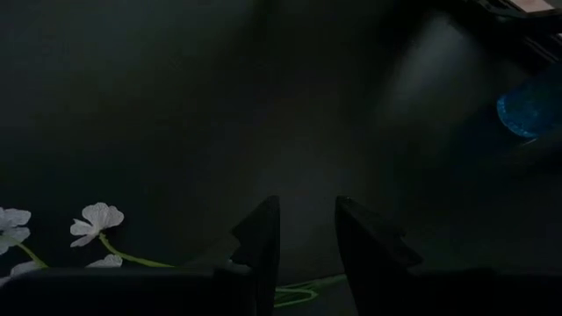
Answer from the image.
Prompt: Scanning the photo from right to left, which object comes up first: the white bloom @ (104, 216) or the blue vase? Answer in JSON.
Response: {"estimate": "the blue vase"}

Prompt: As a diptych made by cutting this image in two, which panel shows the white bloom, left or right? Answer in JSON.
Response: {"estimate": "left"}

